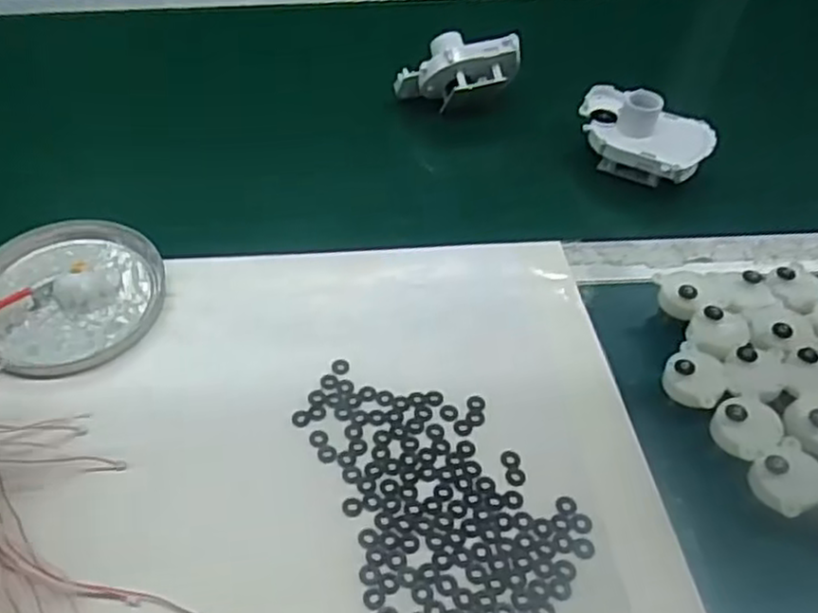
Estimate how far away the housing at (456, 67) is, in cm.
60.1
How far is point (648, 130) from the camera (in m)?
0.516
